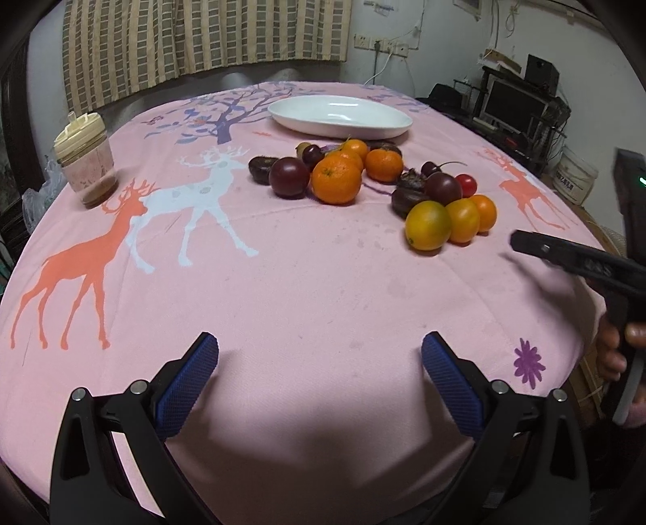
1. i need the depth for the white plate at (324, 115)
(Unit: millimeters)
Close to 426 millimeters.
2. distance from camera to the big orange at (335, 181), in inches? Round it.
8 inches or so.
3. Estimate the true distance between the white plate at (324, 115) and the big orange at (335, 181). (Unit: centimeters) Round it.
I get 32 centimeters.
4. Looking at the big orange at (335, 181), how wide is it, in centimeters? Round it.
4 centimeters wide.
